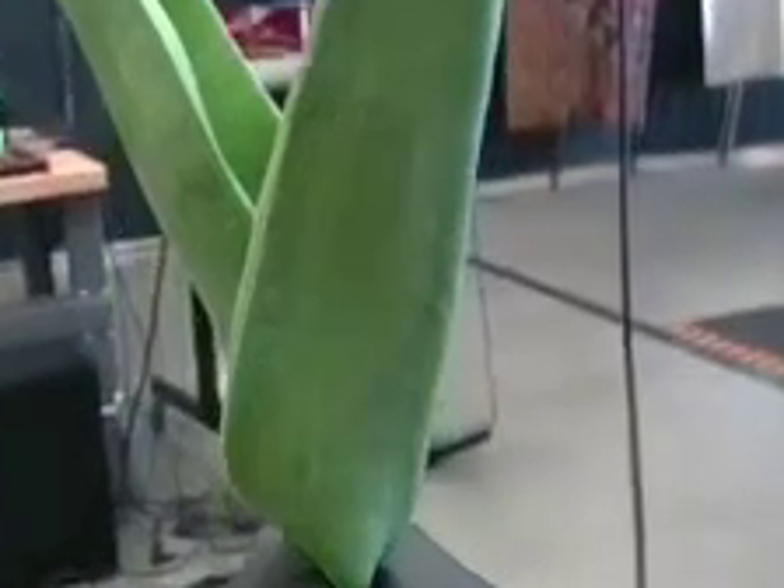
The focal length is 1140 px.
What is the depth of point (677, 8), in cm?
538.3
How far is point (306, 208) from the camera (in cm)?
8.8
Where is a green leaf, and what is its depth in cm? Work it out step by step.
Location: (362, 208)
Edges: (280, 144), (469, 181)
Size in pixels = √((469 - 280)² + (181 - 144)²) = 193 px
Physical size ≈ 1.5 cm
Depth = focal length · physical size / size in pixels = 1140 · 1.5 / 193 = 8.9 cm
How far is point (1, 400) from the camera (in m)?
2.27
